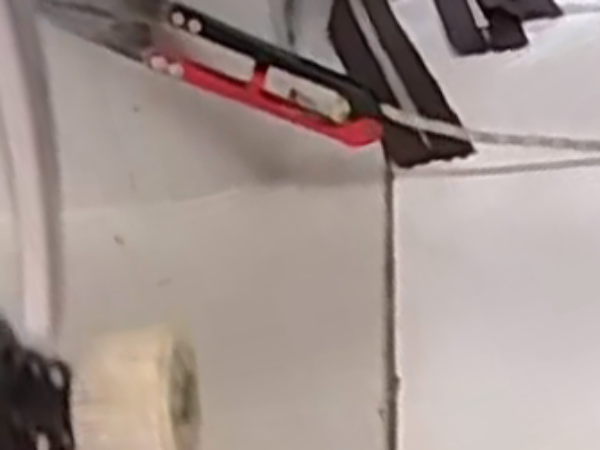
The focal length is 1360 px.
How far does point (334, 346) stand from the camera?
0.366 metres

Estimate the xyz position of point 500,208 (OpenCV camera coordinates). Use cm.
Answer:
(6.0, -0.5, 40.8)

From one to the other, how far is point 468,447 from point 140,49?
14.6cm

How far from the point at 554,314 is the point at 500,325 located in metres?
0.015

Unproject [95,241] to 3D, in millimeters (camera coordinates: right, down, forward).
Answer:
(-63, 5, 417)

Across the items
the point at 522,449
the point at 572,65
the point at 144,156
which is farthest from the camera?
the point at 572,65

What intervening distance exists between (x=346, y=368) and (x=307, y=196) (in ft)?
0.273

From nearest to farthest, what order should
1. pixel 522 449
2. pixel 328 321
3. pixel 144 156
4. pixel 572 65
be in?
pixel 522 449
pixel 328 321
pixel 144 156
pixel 572 65

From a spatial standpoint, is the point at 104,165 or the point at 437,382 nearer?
the point at 437,382

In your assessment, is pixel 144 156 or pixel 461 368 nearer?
pixel 461 368

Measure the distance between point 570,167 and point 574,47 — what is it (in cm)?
7.8

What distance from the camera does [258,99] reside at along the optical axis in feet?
1.299

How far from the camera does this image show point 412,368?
350 mm

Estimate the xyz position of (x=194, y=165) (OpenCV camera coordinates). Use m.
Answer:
(-0.033, -0.018, 0.418)

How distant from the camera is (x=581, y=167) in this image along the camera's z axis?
0.408 m

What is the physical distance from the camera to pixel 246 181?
425 millimetres

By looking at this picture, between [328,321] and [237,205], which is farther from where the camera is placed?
[237,205]

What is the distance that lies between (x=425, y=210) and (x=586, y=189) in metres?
0.048

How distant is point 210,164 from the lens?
41.8 cm

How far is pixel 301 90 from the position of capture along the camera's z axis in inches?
15.60

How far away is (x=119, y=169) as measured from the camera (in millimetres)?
418

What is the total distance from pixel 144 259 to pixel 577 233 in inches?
5.05

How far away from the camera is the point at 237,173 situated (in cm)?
42.2
